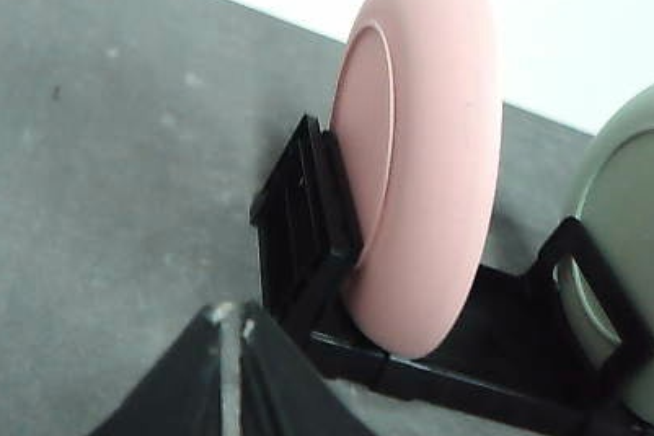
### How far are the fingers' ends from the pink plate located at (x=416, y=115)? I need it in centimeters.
19 centimeters

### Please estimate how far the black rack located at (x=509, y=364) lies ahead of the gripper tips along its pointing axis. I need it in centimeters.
26 centimeters

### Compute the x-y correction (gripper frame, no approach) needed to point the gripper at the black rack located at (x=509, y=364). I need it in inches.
right 6 inches / down 8 inches

